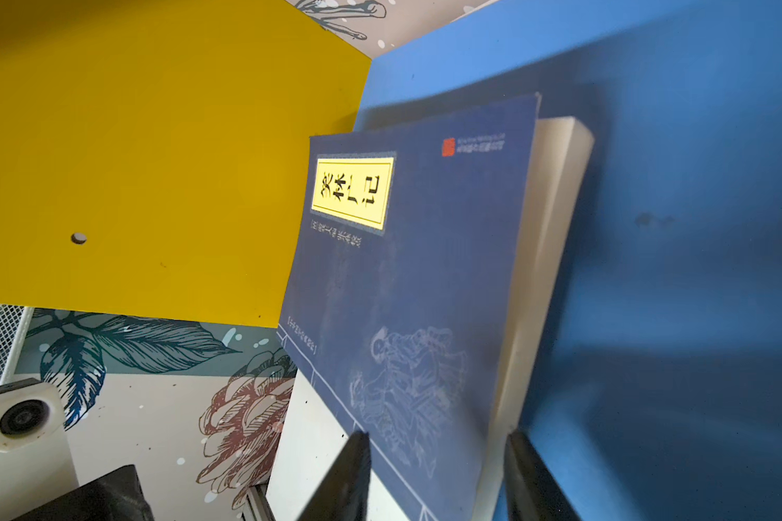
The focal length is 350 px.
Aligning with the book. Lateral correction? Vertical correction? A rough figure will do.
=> right 0.00 meters / up 0.04 meters
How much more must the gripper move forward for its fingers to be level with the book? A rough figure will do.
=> 0.05 meters
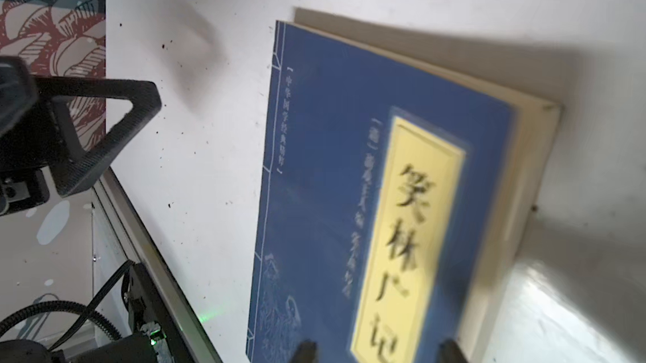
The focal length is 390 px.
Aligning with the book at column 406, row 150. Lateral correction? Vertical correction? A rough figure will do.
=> right 0.01 meters / up 0.03 meters
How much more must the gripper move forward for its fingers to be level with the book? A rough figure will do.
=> 0.05 meters
